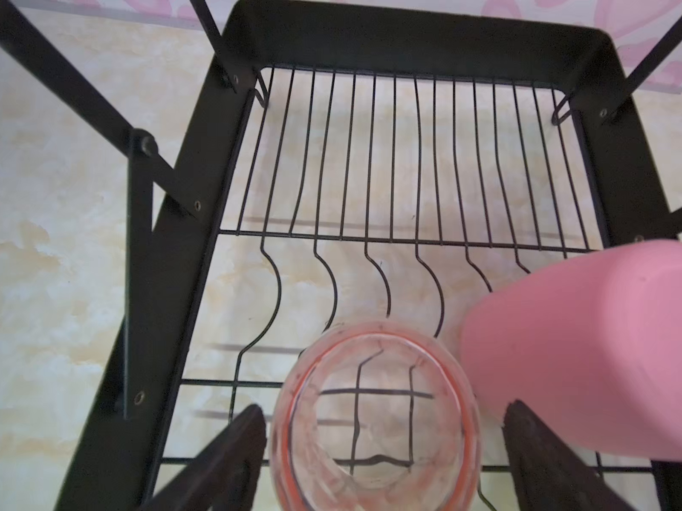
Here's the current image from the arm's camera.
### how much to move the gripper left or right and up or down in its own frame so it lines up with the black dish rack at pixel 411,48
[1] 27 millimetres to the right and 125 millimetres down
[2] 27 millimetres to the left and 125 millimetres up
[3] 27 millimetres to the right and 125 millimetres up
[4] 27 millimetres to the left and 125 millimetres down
3

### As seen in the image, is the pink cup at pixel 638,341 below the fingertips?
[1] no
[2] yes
1

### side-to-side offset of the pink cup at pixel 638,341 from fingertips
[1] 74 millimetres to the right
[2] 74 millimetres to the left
1

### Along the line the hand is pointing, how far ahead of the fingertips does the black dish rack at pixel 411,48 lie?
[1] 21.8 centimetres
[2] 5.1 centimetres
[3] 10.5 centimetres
1

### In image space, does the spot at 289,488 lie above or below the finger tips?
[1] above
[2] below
2

